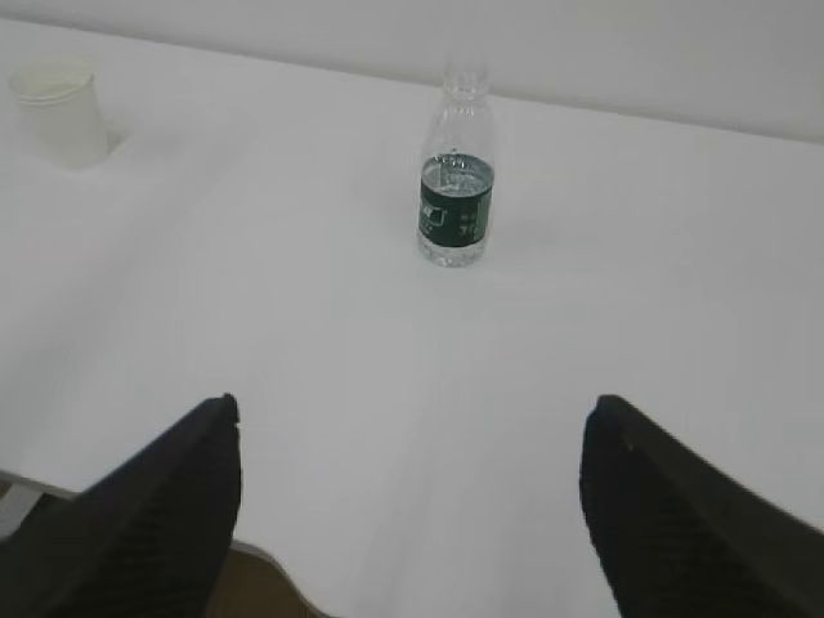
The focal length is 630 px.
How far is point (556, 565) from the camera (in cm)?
36.9
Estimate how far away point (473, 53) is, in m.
0.743
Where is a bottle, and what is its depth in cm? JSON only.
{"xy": [457, 174], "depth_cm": 47.4}
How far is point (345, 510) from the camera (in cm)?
38.9
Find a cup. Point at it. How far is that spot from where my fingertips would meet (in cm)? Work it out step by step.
Where the fingertips would meet: at (408, 418), depth ≈ 12.1 cm
Cup: at (58, 112), depth ≈ 58.5 cm
Forward = object depth − fingertip depth = 58.5 − 12.1 = 46.4 cm
Right of the fingertips ≈ -32.6 cm
Down from the fingertips ≈ -18.5 cm
Straight-line distance = √(forward² + right² + down²) = √(46.4² + (-32.6)² + (-18.5)²) = 59.6 cm
